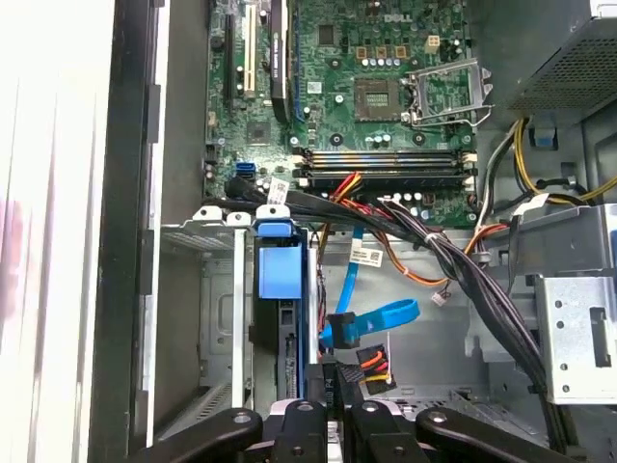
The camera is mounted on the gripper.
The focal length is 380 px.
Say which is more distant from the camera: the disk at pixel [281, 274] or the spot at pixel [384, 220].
spot at pixel [384, 220]
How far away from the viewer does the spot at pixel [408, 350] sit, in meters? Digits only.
0.341
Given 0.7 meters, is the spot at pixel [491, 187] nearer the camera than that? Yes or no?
yes
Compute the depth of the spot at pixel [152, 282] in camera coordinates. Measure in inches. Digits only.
7.3
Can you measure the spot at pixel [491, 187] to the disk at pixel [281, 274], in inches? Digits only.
9.3
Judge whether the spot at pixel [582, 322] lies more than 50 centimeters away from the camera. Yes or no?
no
